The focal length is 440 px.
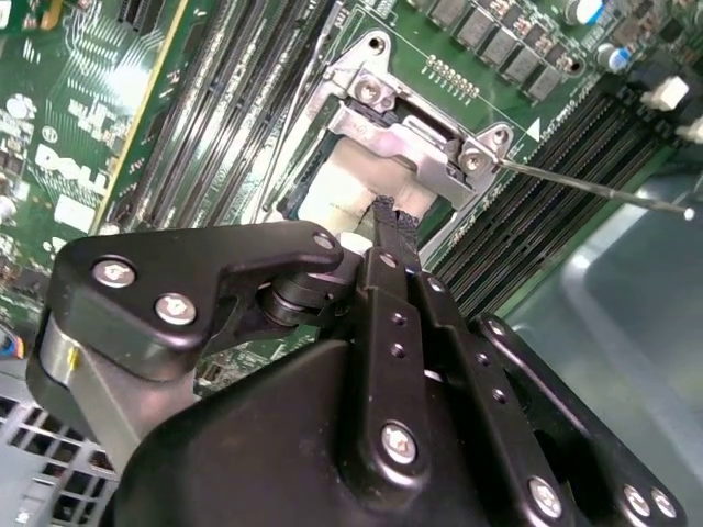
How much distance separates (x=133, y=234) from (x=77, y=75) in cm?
10.0

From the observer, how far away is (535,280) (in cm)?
19.6

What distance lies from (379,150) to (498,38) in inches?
2.00

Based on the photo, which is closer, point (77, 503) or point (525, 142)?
point (525, 142)

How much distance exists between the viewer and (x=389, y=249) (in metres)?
0.130

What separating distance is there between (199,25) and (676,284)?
17.7cm

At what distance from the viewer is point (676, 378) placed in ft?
0.442

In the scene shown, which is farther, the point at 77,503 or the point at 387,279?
the point at 77,503

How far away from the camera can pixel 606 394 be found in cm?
15.0

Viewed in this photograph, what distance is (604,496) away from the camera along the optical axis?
0.253 ft

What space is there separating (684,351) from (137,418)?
0.510ft

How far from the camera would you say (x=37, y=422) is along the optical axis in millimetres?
235

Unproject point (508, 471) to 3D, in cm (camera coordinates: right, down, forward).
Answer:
(2.4, 3.2, 6.6)

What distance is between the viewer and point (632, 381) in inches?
5.71

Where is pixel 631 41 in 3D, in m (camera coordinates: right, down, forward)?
(0.094, -0.074, 0.144)

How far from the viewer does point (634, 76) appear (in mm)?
139

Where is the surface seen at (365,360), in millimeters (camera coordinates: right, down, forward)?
(3, 17, 77)

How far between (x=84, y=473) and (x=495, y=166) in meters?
0.256

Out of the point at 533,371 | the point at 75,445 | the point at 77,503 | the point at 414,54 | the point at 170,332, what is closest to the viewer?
the point at 170,332

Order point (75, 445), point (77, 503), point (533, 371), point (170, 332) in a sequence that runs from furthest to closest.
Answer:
point (75, 445)
point (77, 503)
point (533, 371)
point (170, 332)

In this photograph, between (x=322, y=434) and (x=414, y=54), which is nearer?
(x=322, y=434)

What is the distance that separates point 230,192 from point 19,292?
4.27 inches

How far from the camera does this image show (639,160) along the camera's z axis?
0.539 feet
